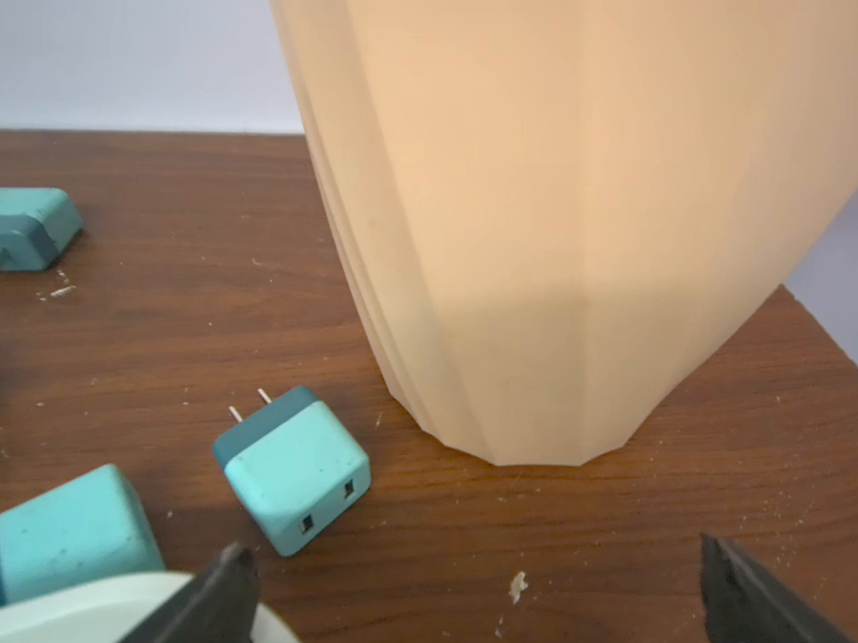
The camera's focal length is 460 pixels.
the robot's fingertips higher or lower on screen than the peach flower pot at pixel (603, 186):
lower
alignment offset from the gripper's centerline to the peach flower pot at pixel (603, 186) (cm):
2.6 to the right / 6.7 up
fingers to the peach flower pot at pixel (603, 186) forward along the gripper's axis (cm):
3.6
